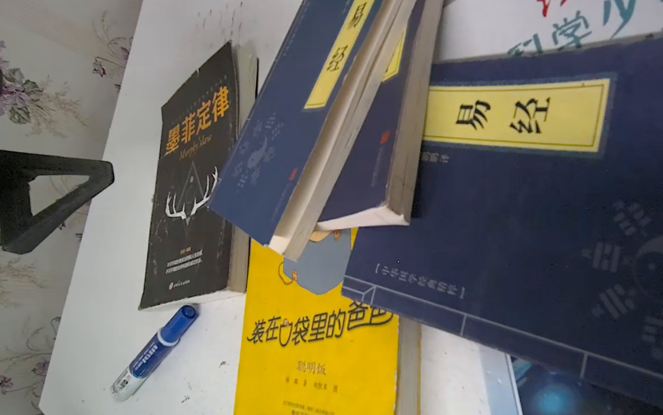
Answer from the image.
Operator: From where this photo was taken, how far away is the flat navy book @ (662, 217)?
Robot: approximately 13.2cm
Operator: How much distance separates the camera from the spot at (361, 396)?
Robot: approximately 20.0cm
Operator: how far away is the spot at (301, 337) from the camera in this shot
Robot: approximately 24.6cm
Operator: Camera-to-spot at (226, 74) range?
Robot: approximately 37.2cm
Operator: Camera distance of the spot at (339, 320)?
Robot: approximately 22.8cm
